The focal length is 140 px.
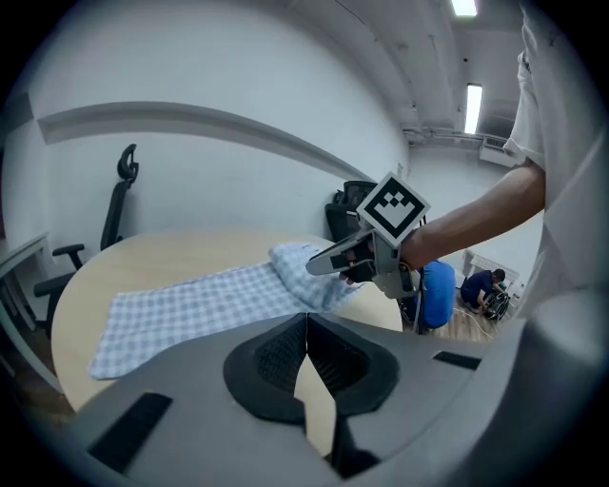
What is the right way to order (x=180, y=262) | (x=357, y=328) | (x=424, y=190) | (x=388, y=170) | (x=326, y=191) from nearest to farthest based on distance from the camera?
(x=357, y=328), (x=180, y=262), (x=326, y=191), (x=388, y=170), (x=424, y=190)

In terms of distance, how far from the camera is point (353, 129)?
1487 millimetres

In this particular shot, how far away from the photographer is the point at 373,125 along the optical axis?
1.717 meters

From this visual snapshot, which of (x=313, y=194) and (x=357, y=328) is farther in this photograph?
(x=313, y=194)

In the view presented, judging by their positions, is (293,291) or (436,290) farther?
(436,290)

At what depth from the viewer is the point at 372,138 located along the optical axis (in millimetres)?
1787

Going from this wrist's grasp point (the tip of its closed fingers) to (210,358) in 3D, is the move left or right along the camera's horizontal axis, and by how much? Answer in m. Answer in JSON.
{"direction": "left", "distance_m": 0.050}

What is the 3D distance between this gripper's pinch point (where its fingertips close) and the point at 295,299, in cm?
16.8

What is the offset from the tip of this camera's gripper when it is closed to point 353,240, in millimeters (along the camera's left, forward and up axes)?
(-58, 80, 58)

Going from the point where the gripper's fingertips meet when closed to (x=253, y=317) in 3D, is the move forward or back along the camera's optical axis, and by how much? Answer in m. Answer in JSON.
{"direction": "forward", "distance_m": 0.100}

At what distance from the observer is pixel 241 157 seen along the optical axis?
38.84 inches

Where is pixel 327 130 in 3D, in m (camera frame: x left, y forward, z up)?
(-0.239, 1.259, 1.167)

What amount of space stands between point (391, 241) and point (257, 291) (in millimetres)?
248

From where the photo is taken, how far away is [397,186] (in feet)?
0.480

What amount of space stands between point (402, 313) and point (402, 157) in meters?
3.463

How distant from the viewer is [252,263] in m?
0.383

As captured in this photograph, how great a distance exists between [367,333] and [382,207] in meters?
0.137

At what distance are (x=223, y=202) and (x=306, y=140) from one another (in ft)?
3.002

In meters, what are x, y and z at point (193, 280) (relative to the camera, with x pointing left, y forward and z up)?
(0.239, 0.261, -0.079)

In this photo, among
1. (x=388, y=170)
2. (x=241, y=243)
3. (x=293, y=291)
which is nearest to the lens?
(x=293, y=291)

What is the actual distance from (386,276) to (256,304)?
0.707 ft

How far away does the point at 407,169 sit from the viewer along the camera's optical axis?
3122 millimetres

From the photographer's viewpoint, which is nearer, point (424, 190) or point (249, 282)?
point (249, 282)

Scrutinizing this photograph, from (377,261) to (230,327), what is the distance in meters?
0.226

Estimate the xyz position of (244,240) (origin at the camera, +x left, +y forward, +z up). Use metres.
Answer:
(0.247, 0.563, 0.013)

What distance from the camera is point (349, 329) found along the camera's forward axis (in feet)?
0.252

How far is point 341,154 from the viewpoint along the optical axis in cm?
148.2
